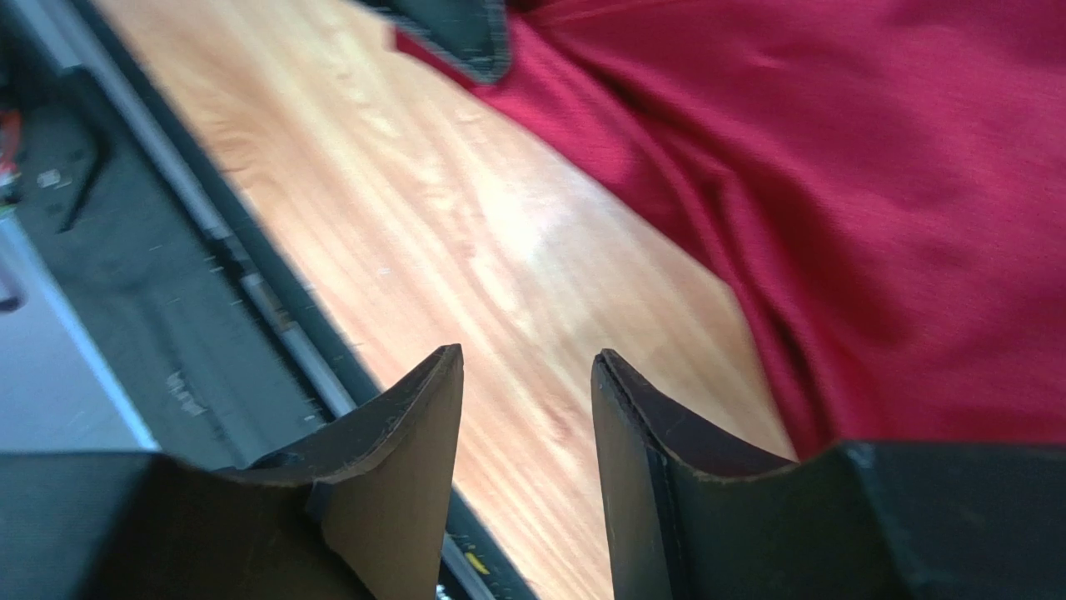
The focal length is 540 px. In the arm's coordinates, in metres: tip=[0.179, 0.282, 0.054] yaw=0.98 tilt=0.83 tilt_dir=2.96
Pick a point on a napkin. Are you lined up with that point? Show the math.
Napkin: at (876, 187)
Going straight down, the gripper lands at: (575, 332)
Error right in the picture ≈ 0.088 m
Error up in the picture ≈ 0.045 m
Picture right, in the arm's axes = (cos(yaw), sin(yaw)) = (cos(0.98), sin(0.98)) = (0.557, 0.830)
Picture up, in the arm's axes = (-sin(yaw), cos(yaw)) = (-0.830, 0.557)
Move = error right × picture right + error up × picture up = 0.088 × (0.557, 0.830) + 0.045 × (-0.830, 0.557) = (0.012, 0.098) m
New position = tip + move = (0.179, 0.282) + (0.012, 0.098) = (0.191, 0.380) m
Distance to move = √(0.012² + 0.098²) = 0.099 m
Lined up (within 0.02 m)? 0.099 ≥ 0.02, so no
